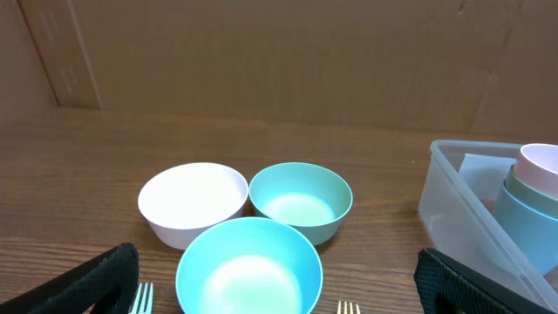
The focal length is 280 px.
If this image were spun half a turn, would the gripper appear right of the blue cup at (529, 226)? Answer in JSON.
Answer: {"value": "yes"}
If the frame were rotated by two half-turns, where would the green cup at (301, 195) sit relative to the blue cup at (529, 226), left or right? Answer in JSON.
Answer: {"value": "left"}
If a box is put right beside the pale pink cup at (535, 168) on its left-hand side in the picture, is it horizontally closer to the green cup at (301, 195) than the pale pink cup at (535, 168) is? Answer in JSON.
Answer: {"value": "yes"}
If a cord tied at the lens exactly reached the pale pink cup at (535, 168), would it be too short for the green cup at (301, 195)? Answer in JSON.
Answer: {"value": "yes"}
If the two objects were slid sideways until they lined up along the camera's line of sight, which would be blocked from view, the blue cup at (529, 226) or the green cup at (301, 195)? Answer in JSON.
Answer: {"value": "the green cup"}
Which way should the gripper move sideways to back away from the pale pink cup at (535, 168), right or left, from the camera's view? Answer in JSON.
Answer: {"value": "left"}
